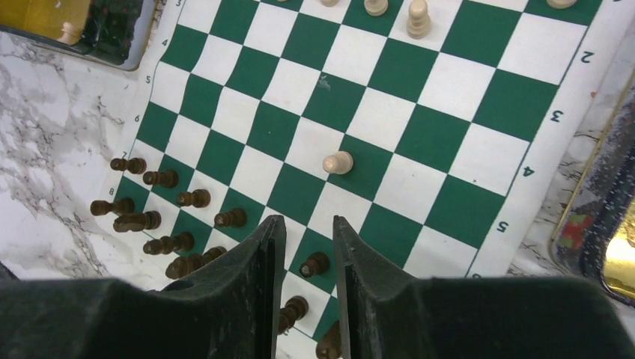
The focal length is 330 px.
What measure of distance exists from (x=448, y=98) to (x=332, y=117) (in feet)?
0.262

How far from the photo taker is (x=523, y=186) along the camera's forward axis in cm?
19.7

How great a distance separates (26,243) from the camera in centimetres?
34.7

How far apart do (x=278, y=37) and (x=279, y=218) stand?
174mm

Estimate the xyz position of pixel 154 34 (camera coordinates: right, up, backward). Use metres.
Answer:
(-0.151, 0.135, -0.296)

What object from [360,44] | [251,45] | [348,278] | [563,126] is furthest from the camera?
[251,45]

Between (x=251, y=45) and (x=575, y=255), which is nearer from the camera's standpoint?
(x=575, y=255)

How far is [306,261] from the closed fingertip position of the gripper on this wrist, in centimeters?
8.3

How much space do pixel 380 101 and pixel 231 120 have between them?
0.120 m

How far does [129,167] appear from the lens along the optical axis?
0.937ft

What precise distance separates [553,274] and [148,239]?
0.310 meters

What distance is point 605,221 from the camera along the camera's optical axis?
0.145 m

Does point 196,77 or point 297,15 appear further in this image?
point 196,77

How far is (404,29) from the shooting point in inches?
8.81

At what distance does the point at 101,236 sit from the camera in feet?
1.022

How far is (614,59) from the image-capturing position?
18.5 centimetres

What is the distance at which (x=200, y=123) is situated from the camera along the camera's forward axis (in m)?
0.276

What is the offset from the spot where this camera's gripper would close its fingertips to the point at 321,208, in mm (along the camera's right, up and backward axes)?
(7, -1, -90)

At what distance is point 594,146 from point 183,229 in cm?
29.9

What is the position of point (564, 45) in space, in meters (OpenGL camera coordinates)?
(0.148, 0.082, -0.193)

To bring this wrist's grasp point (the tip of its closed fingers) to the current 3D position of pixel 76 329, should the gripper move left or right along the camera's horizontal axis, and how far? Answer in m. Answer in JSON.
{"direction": "left", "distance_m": 0.018}

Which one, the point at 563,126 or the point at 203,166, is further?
the point at 203,166

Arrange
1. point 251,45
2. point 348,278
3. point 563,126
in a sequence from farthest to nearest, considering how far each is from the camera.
point 251,45 > point 563,126 > point 348,278

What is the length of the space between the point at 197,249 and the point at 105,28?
198 millimetres

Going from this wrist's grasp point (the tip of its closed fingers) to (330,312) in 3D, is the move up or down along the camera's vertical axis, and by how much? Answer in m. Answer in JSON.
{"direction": "down", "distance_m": 0.076}

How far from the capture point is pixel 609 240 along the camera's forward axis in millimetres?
139

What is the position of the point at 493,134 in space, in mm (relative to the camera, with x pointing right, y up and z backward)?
(110, 30, -204)
